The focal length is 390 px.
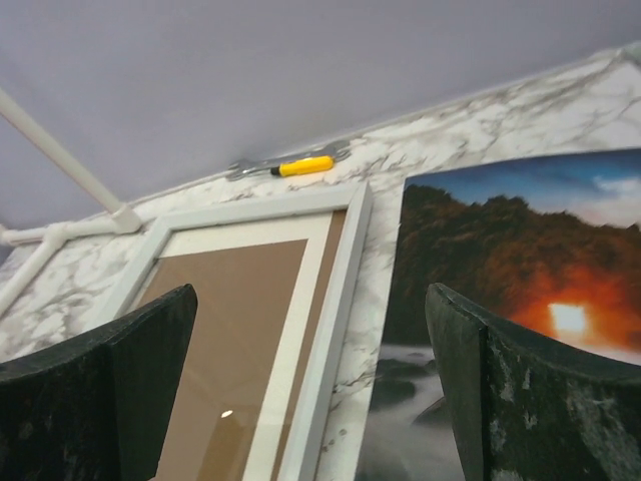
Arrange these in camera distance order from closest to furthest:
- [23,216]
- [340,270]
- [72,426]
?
1. [72,426]
2. [340,270]
3. [23,216]

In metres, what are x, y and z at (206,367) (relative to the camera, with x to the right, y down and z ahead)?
(-0.122, 0.129, 0.407)

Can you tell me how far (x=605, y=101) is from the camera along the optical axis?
45.1 centimetres

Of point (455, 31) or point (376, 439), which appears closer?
point (376, 439)

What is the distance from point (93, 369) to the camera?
86 mm

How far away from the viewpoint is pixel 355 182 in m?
0.48

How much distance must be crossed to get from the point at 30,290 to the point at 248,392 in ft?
1.73

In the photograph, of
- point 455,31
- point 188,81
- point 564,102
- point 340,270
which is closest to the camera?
point 340,270

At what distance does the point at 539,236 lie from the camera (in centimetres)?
34.0

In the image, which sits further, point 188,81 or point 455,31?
point 188,81

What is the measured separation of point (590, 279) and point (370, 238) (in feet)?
0.70

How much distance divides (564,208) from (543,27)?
30.2 centimetres

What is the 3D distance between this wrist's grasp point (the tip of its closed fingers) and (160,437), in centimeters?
6.7

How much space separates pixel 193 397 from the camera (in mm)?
388

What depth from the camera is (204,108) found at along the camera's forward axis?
607 millimetres

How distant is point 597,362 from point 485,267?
11.22 inches

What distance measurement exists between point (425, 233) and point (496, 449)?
0.32 m

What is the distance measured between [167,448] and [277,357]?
0.13 meters

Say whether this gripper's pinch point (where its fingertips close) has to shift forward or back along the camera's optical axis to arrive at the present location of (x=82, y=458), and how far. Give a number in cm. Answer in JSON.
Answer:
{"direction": "back", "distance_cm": 6.8}

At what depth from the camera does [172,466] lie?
0.35 metres

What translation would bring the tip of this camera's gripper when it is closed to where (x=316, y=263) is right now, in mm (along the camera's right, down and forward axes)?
(-2, 3, 299)

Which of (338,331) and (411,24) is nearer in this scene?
(338,331)

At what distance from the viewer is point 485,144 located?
47.9 cm

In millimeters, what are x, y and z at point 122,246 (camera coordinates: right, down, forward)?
(-333, 4, 646)

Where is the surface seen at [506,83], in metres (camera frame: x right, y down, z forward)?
(0.257, -0.225, 0.548)

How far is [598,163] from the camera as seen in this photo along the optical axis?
1.187 ft

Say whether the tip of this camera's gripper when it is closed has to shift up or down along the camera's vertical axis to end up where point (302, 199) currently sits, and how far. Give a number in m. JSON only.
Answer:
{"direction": "up", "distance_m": 0.077}
